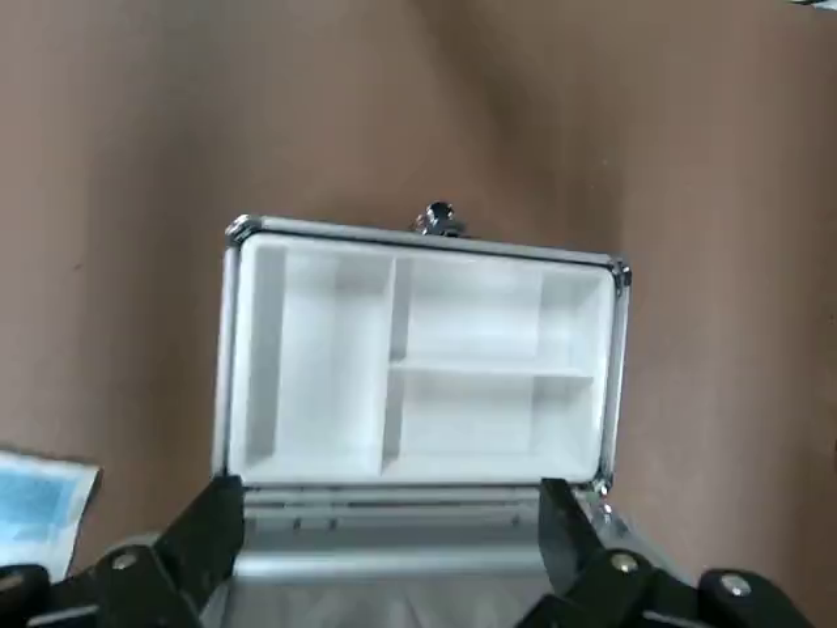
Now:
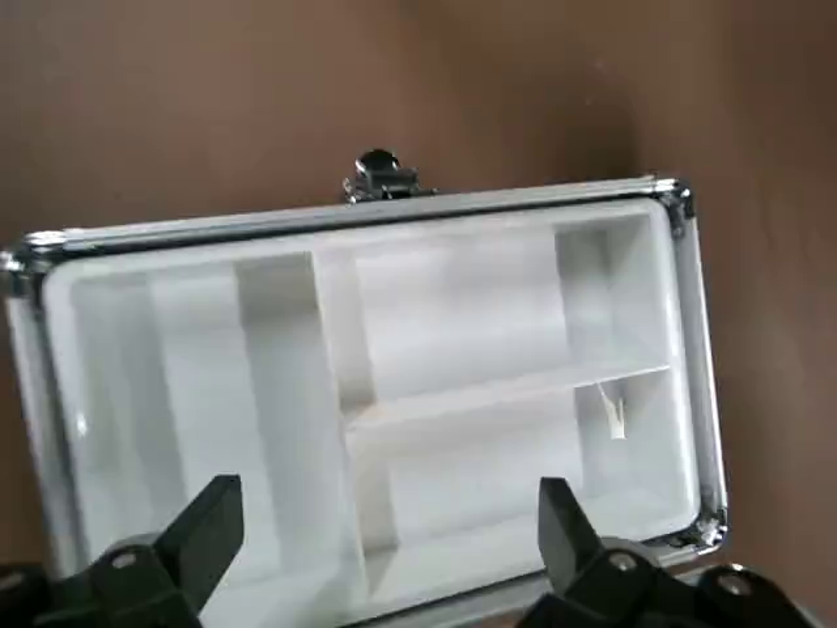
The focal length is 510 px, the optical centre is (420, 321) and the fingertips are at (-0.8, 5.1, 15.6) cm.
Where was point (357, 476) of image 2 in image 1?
[389, 403]
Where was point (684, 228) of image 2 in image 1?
[622, 291]
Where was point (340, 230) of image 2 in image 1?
[410, 248]
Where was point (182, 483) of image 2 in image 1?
[278, 379]
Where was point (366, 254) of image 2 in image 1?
[423, 266]
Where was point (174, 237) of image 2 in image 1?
[317, 232]
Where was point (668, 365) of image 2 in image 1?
[595, 375]
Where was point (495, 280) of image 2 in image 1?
[499, 298]
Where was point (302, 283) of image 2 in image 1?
[378, 274]
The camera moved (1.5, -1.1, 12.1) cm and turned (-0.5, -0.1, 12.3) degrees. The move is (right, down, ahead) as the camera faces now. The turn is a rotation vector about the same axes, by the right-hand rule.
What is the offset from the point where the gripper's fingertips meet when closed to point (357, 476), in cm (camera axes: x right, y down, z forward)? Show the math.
Match in image 1: (389, 403)
Lens distortion: small
Corrected for the turn = (389, 403) rotated by (0.5, 0.1, -12.3) degrees = (408, 403)
Shift in y = 403 - 476 = -73 px
Pixels from centre = 403 - 321 = 82 px
Depth = (focal length · move down - pixels from centre · move ahead) / shift = (510 · (-1.1) - 82 · 12.1) / (-73) = (-561 - 992.2) / (-73) = -1553.2 / (-73) = 21.3 cm
Right of the camera = (x - centre x) · depth / focal length = (357 - 420) · 21.3 / 510 = -2.6 cm
Down from the camera = (y - centre y) · depth / focal length = (476 - 321) · 21.3 / 510 = 6.5 cm
Offset = (right, down, depth) - fingertips = (-2.6, 6.5, 21.3) - (-0.8, 5.1, 15.6) = (-1.8, 1.4, 5.7) cm
Between the fingers? no
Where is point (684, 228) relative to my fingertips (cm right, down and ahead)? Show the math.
Match in image 1: (622, 291)
Lens distortion: small
Corrected for the turn = (622, 291) rotated by (0.5, 0.1, -12.3) degrees = (612, 244)
Shift in x = 612 - 684 = -72 px
Pixels from centre = 612 - 420 = 192 px
Depth = (focal length · move right - pixels from centre · move ahead) / shift = (510 · 1.5 - 192 · 12.1) / (-72) = (765 - 2323.2) / (-72) = -1558.2 / (-72) = 21.6 cm
Right of the camera ≈ 11.3 cm
Down from the camera ≈ -4.0 cm
Offset = (right, down, depth) - fingertips = (11.3, -4.0, 21.6) - (-0.8, 5.1, 15.6) = (12.1, -9.1, 6.0) cm
Between the fingers? no
